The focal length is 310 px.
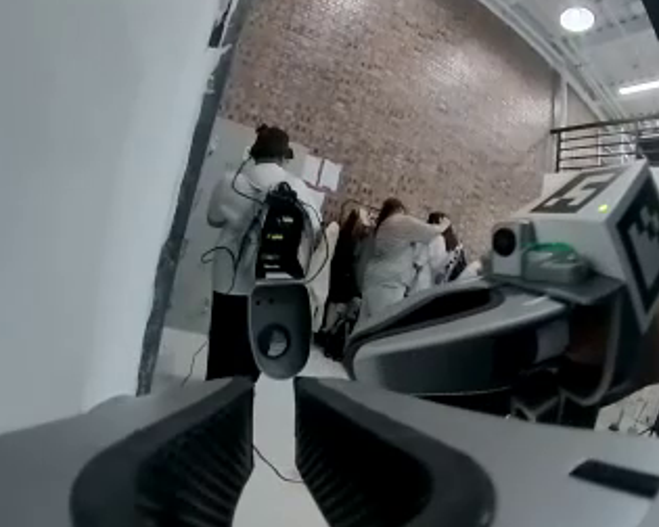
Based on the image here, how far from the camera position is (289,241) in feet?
4.55

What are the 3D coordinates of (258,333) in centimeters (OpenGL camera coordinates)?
(-29.9, -30.6, -132.4)

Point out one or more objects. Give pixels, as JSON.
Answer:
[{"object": "wall", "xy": [383, 101]}]

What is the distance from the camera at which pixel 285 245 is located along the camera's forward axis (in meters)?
1.38

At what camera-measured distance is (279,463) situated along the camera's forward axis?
4.213ft

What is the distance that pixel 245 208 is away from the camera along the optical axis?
50.10 inches

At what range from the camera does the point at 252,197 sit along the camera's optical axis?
4.164ft

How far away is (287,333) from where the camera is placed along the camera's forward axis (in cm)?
137.3

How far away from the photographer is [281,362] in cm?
136.7

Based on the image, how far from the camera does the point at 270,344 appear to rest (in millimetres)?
1343
